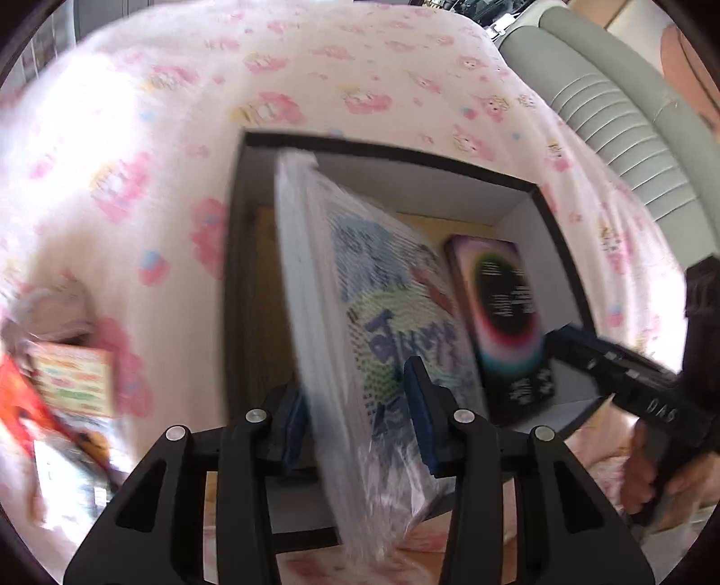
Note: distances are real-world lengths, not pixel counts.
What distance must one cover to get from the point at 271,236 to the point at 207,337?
0.093 meters

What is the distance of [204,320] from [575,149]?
680mm

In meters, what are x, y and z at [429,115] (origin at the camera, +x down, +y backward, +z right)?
(-0.285, -0.361, 0.112)

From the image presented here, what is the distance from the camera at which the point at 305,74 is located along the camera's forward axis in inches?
12.84

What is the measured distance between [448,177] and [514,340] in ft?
0.510

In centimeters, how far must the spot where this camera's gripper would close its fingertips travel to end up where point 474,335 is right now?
12.2

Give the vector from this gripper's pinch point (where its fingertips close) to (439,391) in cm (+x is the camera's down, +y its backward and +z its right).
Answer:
(0.1, 3.7, 3.0)

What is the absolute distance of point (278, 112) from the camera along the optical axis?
0.913 feet

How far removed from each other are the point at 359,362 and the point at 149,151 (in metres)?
0.310

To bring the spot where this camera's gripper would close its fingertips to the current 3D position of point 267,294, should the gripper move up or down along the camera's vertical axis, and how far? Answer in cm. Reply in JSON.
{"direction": "up", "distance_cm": 3.5}

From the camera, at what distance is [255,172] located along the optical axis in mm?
172

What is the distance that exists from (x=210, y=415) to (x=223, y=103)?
1.155ft

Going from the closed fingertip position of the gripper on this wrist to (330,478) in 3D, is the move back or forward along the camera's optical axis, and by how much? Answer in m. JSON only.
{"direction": "back", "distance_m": 0.042}

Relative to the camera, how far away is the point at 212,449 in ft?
0.210

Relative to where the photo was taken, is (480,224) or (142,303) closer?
(142,303)

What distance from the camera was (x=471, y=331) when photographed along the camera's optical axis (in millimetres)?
209

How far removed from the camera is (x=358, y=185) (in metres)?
0.209

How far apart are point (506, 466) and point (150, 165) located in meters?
0.352

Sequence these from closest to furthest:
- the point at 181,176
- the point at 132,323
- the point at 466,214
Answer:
1. the point at 132,323
2. the point at 181,176
3. the point at 466,214

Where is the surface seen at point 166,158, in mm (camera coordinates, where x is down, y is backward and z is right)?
(-144, -211, -203)

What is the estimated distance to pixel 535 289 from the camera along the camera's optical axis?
24.9 cm

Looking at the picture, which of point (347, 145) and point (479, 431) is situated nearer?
point (479, 431)

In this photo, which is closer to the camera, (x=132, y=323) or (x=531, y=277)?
(x=132, y=323)

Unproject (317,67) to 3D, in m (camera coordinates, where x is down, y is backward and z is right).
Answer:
(-0.383, -0.343, -0.071)

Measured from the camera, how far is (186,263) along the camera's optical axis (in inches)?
7.45

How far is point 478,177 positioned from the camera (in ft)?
0.698

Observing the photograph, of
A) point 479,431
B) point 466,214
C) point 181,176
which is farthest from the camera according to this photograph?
point 466,214
